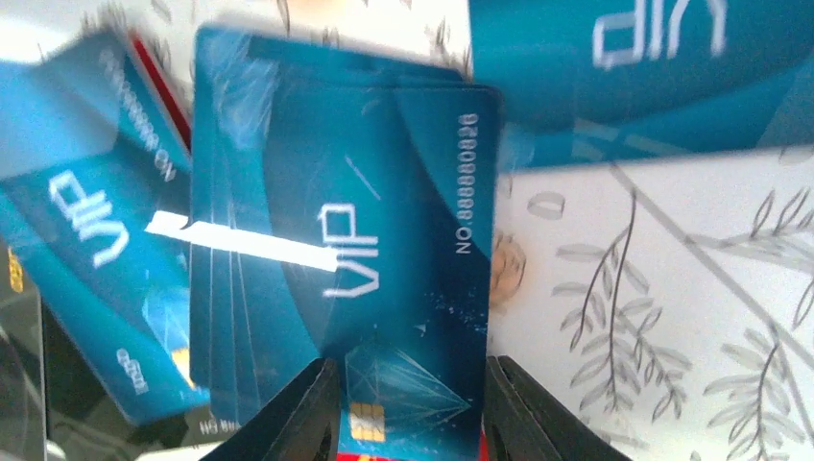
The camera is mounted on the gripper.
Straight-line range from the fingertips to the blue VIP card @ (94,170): 3.4 inches.
